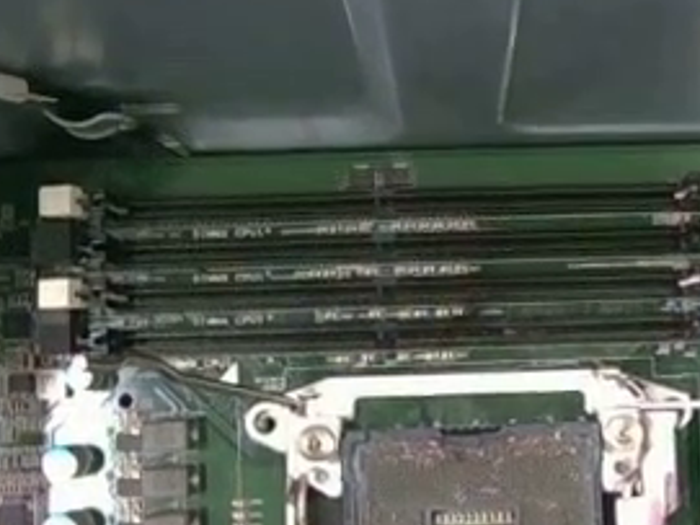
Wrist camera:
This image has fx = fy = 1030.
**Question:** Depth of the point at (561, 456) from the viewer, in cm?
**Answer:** 22.7

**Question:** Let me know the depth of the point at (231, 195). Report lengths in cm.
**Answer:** 24.7

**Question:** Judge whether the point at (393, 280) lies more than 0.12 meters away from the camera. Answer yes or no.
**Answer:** yes

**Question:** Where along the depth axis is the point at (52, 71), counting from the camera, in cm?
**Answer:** 20.5

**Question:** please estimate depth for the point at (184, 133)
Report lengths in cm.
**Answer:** 24.3

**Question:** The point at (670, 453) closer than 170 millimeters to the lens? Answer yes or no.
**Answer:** no

